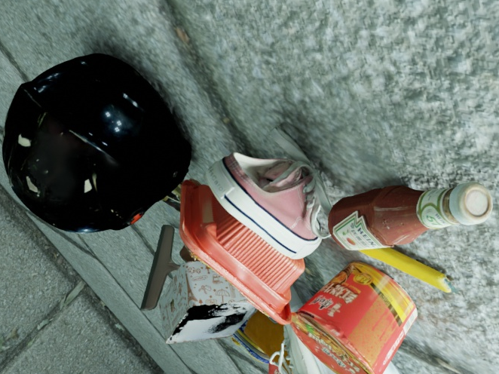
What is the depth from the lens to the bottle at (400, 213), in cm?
64.4
